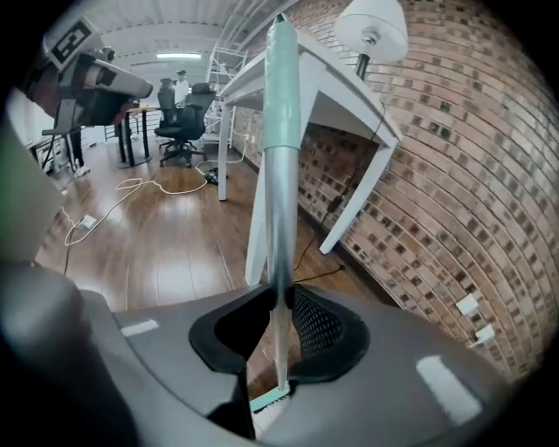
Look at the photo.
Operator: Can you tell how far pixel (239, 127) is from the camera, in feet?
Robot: 6.4 ft
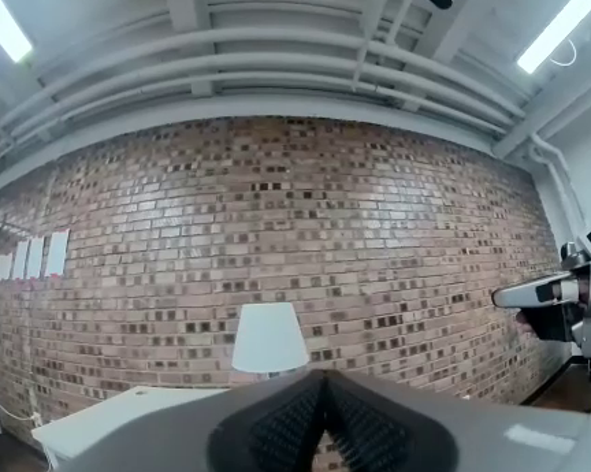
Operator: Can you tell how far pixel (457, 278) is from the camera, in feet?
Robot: 3.4 ft
